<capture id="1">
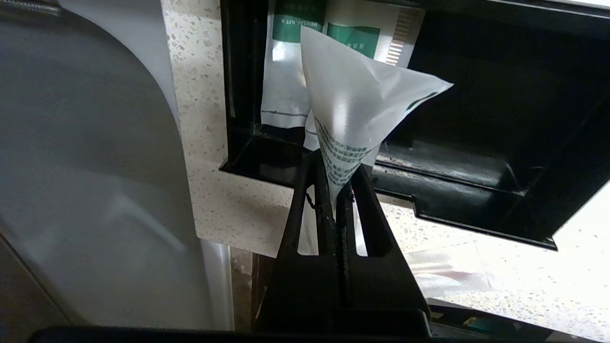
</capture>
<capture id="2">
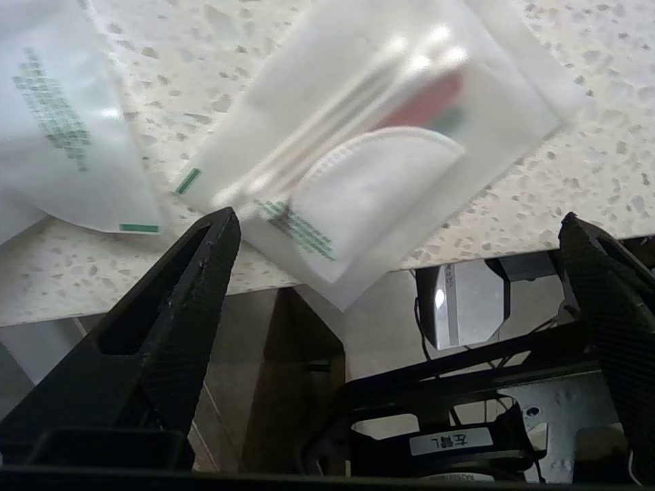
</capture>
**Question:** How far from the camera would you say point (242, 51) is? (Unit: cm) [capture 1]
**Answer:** around 17.6cm

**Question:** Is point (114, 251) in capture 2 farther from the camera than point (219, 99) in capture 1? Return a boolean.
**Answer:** false

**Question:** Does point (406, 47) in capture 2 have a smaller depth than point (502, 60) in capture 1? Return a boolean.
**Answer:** true

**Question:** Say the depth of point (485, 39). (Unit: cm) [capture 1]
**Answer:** around 16.8cm

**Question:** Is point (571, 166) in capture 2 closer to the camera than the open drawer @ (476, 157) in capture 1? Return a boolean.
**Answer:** true

